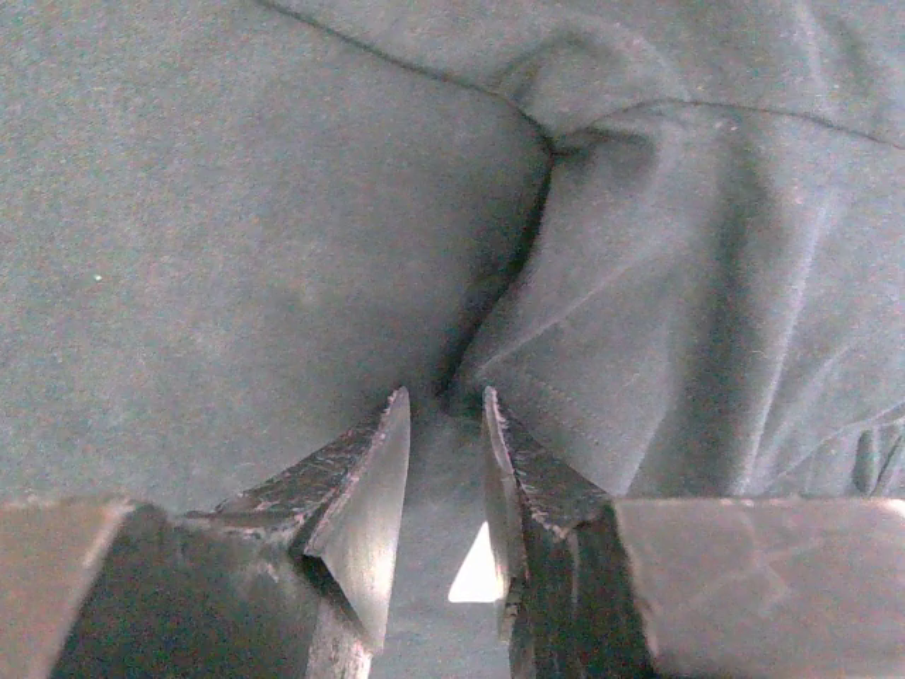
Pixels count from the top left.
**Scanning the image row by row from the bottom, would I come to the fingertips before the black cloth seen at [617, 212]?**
Yes.

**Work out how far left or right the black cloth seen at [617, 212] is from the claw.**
Right 4.4 centimetres.

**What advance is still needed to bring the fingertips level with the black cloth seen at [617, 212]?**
3.2 centimetres.

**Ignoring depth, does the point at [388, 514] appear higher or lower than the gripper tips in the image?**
Lower.

